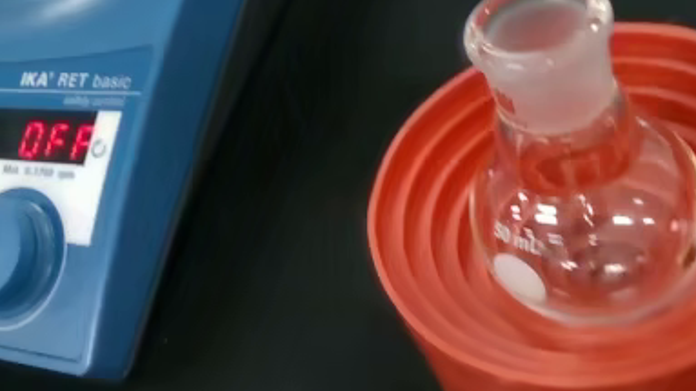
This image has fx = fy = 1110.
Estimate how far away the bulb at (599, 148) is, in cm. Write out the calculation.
Actual span ≈ 4.0 cm
Edges: (494, 152), (685, 146)
Apparent span = √((685 − 494)² + (152 − 146)²) = 191 px
Depth = focal length × actual span ÷ apparent span = 1110 × 4.0 ÷ 191 = 23.2 cm
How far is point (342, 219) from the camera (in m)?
0.323
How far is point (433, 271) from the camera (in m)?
0.252
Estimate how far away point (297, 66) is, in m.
0.373
